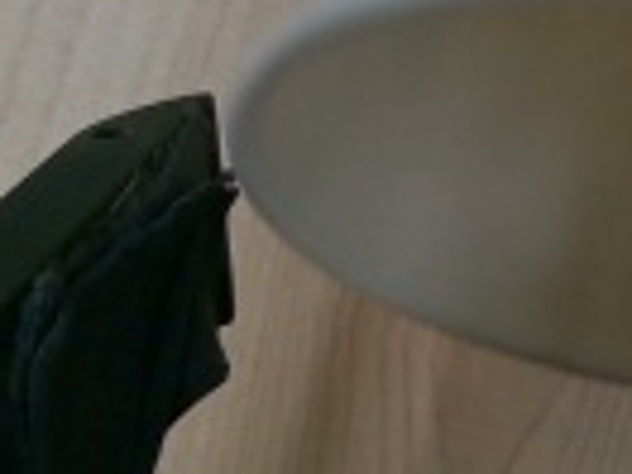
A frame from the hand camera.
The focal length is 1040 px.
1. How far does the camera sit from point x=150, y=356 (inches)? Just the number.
3.5
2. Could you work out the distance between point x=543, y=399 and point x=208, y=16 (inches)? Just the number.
3.1
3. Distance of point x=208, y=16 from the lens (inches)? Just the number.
6.6
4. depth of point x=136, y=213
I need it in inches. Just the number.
3.4
